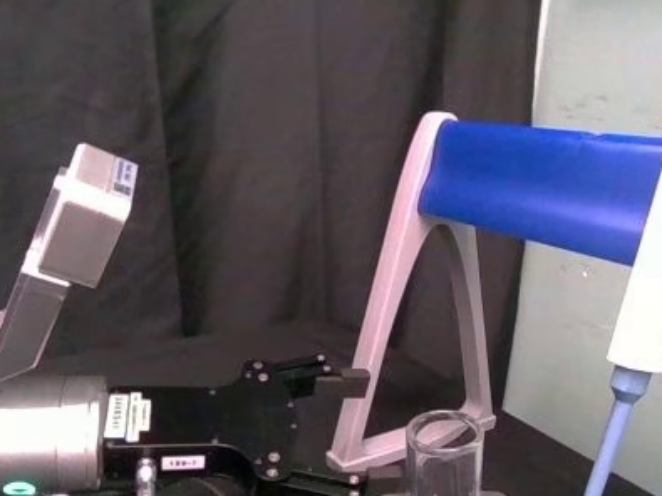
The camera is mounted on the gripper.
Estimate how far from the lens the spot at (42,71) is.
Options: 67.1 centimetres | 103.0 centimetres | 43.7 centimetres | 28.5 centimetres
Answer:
67.1 centimetres
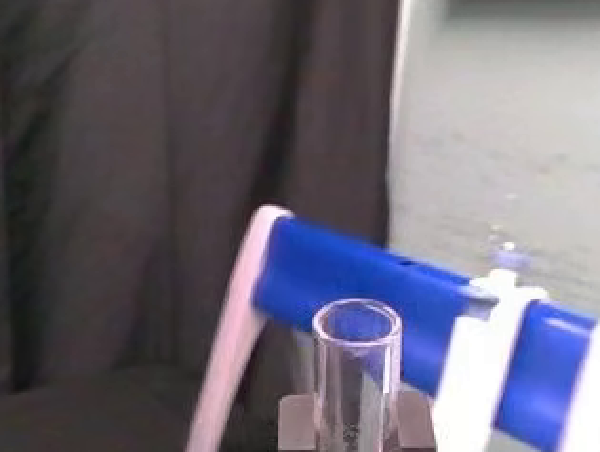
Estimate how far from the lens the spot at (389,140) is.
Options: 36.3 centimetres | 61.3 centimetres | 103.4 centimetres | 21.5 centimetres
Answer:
103.4 centimetres
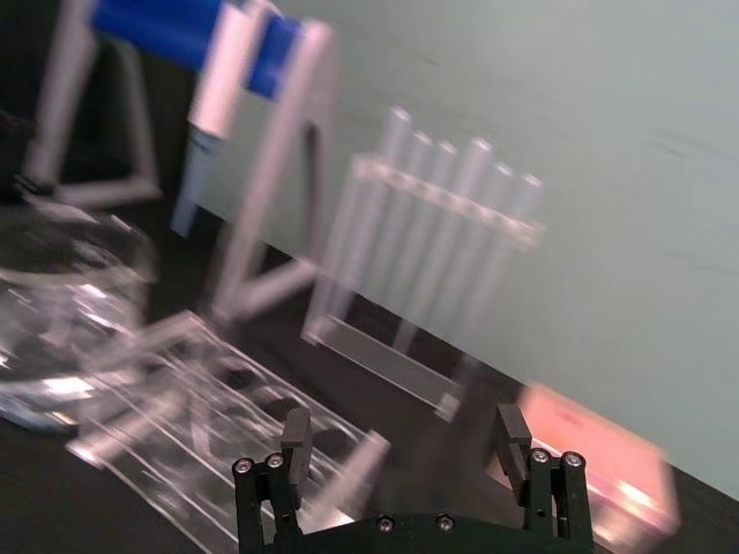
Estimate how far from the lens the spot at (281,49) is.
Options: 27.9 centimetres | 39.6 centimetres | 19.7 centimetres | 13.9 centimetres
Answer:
39.6 centimetres
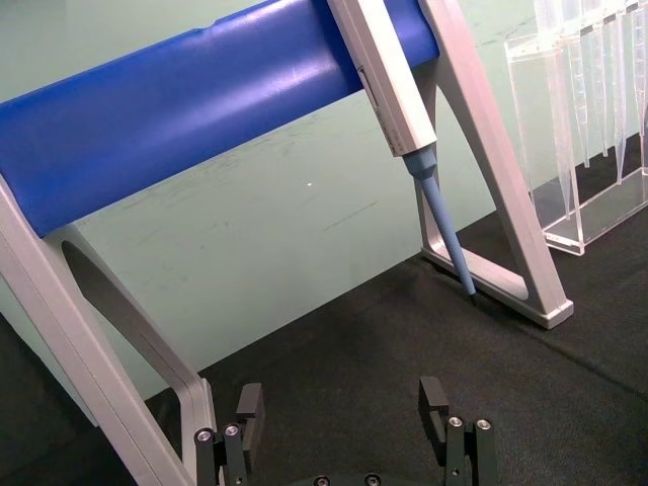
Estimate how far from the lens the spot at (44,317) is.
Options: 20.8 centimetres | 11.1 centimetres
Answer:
20.8 centimetres
